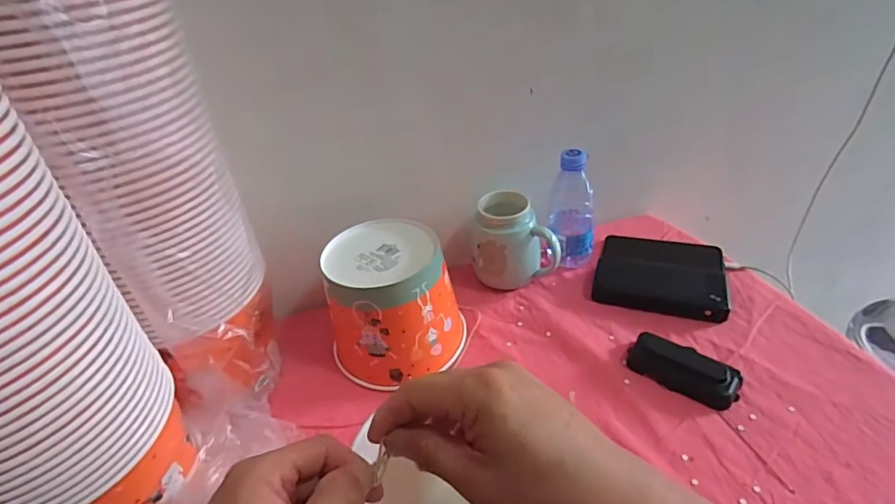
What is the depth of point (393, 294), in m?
0.51
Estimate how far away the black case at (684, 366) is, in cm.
52.6
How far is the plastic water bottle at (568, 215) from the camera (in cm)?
65.7
